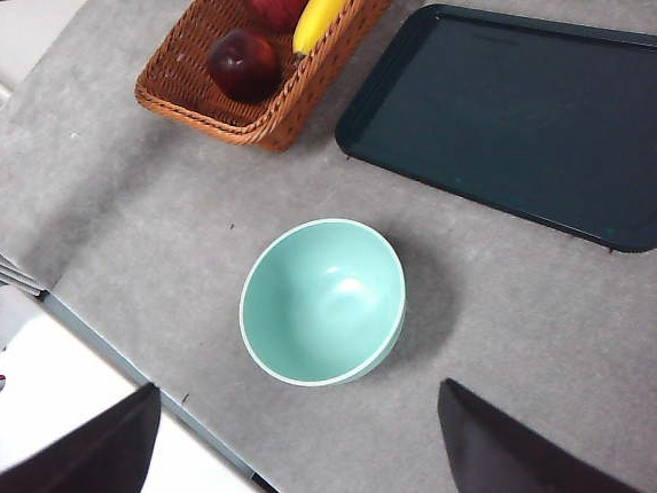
Q1. Does reaching the dark tray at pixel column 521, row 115 mean moving the hand left or right?
A1. right

Q2. How deep is the dark tray relative to the fingertips, in the gripper's pointing direction (mm)?
A2. 309

